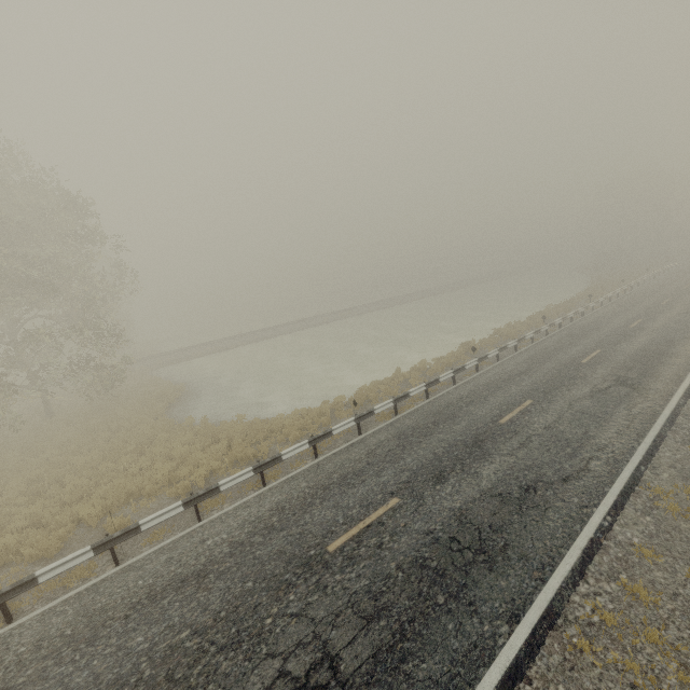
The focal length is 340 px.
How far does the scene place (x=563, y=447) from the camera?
9984mm

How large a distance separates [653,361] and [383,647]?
16463 millimetres

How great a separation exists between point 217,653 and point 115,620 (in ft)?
8.50

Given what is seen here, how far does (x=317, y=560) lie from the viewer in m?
7.43

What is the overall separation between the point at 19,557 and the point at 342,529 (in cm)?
897

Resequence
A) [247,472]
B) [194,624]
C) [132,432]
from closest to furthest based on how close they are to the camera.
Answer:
[194,624] < [247,472] < [132,432]

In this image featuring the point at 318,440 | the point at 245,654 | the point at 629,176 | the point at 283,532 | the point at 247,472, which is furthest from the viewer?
the point at 629,176

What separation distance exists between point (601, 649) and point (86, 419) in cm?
2567

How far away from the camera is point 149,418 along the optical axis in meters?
18.7

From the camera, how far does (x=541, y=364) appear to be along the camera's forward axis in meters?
16.8

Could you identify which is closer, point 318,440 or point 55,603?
point 55,603

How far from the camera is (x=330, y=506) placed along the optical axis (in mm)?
9117

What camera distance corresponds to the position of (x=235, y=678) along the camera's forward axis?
5434 mm

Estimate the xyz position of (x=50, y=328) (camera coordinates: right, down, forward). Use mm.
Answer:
(-16025, -908, 18750)

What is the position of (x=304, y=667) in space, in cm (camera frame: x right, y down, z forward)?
(-64, 509, 544)

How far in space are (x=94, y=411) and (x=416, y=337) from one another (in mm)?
24692

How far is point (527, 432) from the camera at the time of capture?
1102 centimetres

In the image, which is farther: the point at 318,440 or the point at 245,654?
the point at 318,440

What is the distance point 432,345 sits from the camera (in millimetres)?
27578

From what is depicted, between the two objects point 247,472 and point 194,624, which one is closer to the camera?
point 194,624
